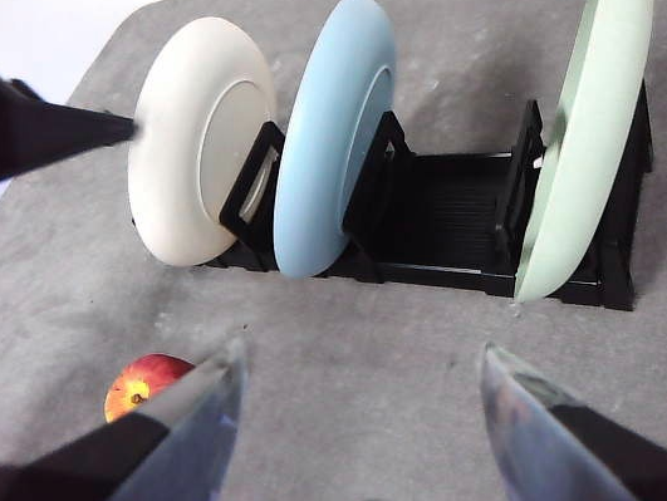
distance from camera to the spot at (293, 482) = 389 millimeters.
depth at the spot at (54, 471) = 68 millimeters.
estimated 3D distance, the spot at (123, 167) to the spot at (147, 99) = 359 millimeters.
